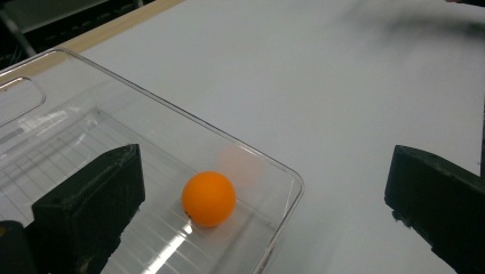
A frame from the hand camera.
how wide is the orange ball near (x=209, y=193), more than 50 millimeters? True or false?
false
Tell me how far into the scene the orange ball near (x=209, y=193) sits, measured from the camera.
0.172 meters
